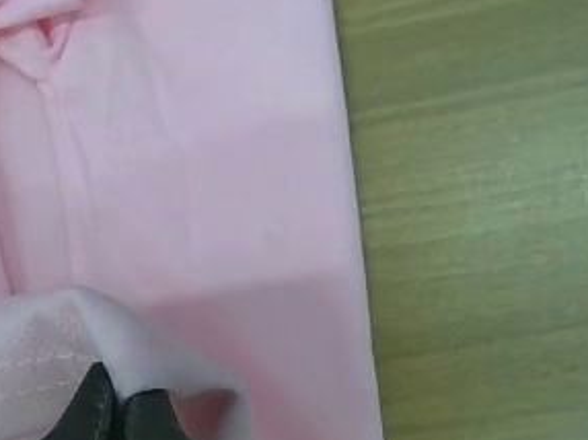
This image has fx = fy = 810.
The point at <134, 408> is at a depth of 115 millimetres.
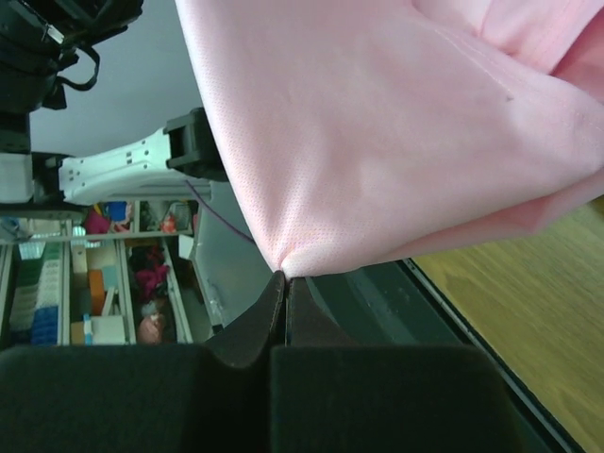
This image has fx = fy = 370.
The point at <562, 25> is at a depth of 205 millimetres.
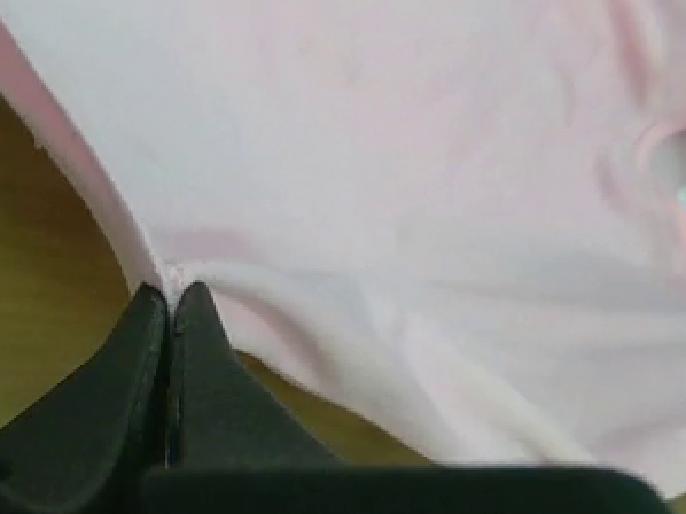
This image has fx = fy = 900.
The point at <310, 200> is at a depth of 402 millimetres.
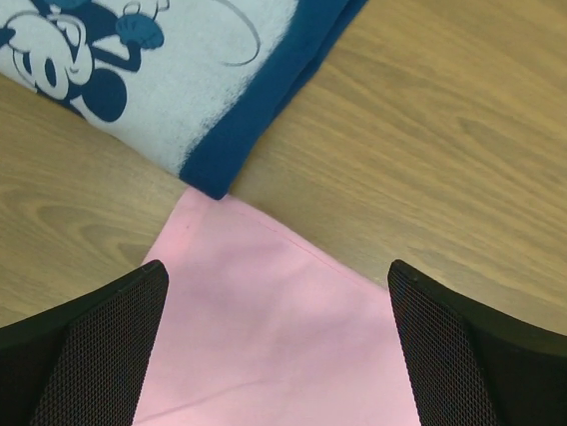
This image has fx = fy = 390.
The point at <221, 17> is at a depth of 212 millimetres.
